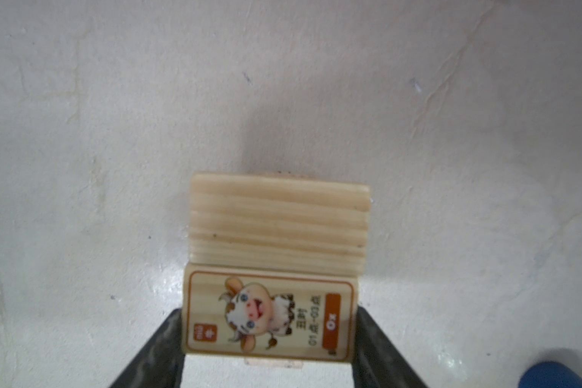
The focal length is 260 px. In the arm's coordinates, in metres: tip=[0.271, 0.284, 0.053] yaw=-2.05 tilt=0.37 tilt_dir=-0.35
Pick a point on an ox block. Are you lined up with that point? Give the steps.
Ox block: pixel (278, 224)
Going straight down, the gripper lands at: (264, 326)
Gap right in the image ~ 0.005 m
Gap up in the image ~ 0.038 m
Image right, in the arm's axes = (cos(yaw), sin(yaw)) = (cos(-2.05), sin(-2.05)) = (-0.461, -0.887)
Image up, in the arm's axes = (-sin(yaw), cos(yaw)) = (0.887, -0.461)
Move = gap right * image right + gap up * image up = 0.005 * (-0.461, -0.887) + 0.038 * (0.887, -0.461) = (0.031, -0.022) m
New position = tip + move = (0.271, 0.284) + (0.031, -0.022) = (0.302, 0.262) m
Length of the move = sqrt(0.031**2 + (-0.022)**2) = 0.038 m
Lined up (within 0.02 m)? 0.038 >= 0.02, so no
